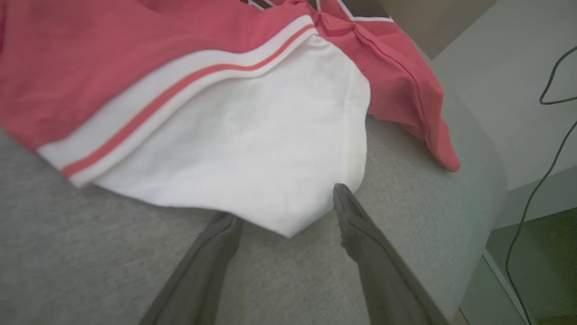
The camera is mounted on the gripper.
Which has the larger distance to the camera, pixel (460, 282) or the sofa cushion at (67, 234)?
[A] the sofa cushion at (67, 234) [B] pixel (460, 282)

B

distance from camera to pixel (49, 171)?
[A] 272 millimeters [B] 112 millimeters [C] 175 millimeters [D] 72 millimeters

D

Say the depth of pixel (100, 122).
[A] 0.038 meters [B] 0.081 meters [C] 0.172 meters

B

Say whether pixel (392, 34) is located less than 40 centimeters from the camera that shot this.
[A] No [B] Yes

B

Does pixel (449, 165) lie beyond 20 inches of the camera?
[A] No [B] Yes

A

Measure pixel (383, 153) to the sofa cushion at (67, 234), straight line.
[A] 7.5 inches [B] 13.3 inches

A

